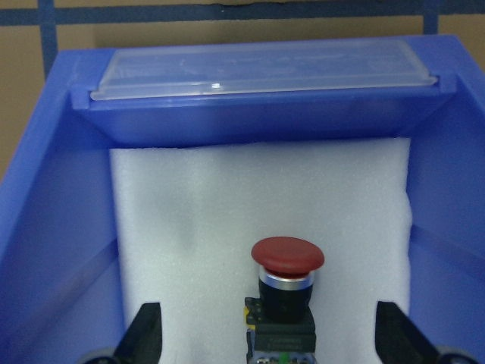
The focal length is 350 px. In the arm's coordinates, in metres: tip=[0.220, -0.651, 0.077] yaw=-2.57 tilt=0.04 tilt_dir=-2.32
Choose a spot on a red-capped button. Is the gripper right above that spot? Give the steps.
Red-capped button: pixel (287, 292)
Where the gripper would land: (267, 290)
Gap right in the picture ≈ 0.010 m
Gap up in the picture ≈ -0.001 m
Picture right, in the arm's axes = (cos(yaw), sin(yaw)) = (cos(-2.57), sin(-2.57)) = (-0.841, -0.541)
Picture up, in the arm's axes = (-sin(yaw), cos(yaw)) = (0.541, -0.841)
Move = gap right × picture right + gap up × picture up = 0.010 × (-0.841, -0.541) + (-0.001) × (0.541, -0.841) = (-0.009, -0.005) m
Target = tip + move = (0.220, -0.651) + (-0.009, -0.005) = (0.211, -0.656) m
Length of the move = √((-0.009)² + (-0.005)²) = 0.010 m
Lined up (within 0.02 m)? 0.010 < 0.02, so yes
